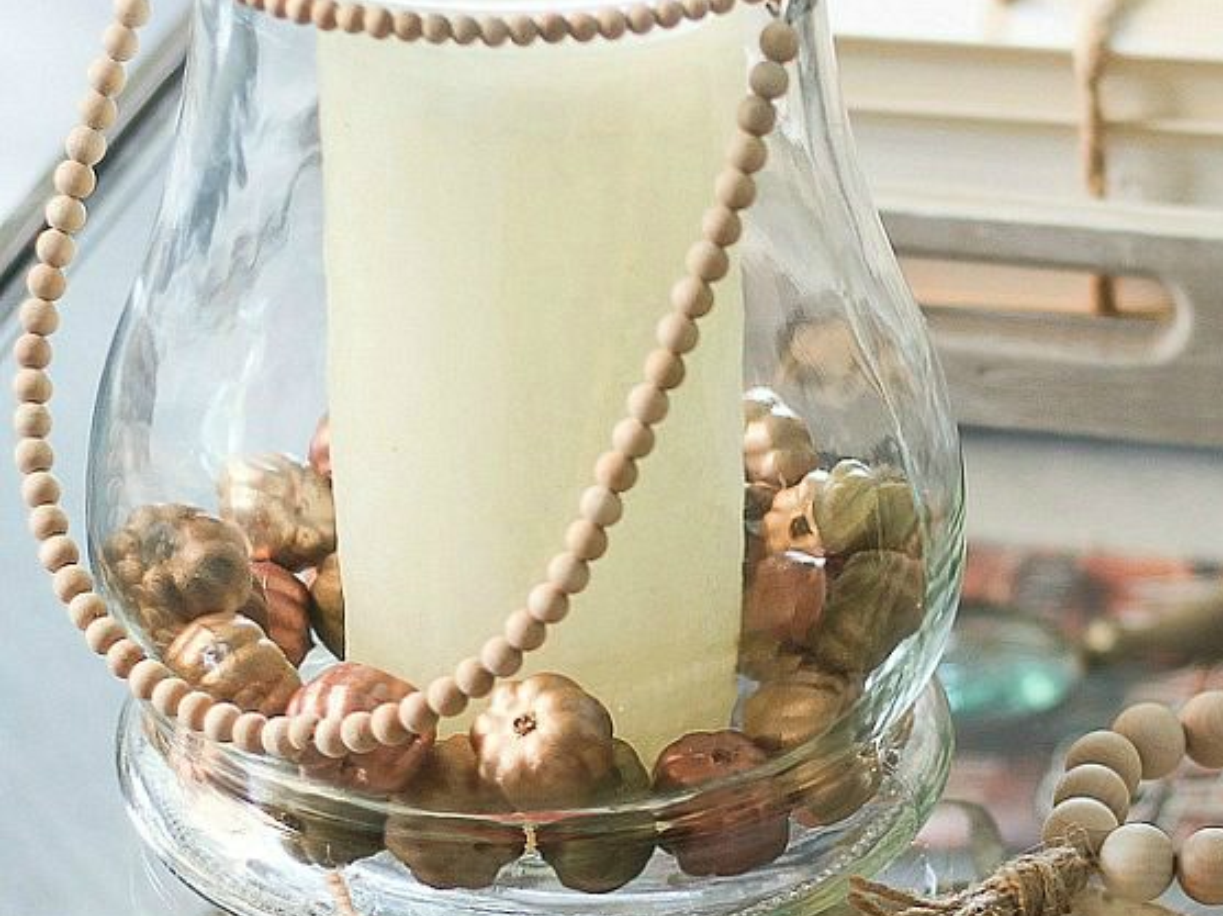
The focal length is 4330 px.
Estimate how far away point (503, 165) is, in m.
0.983
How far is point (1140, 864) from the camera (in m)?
1.100
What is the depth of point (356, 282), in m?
1.009
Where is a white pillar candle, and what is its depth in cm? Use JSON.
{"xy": [534, 345], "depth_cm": 100.3}
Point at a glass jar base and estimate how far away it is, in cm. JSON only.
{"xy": [525, 890], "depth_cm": 105.2}
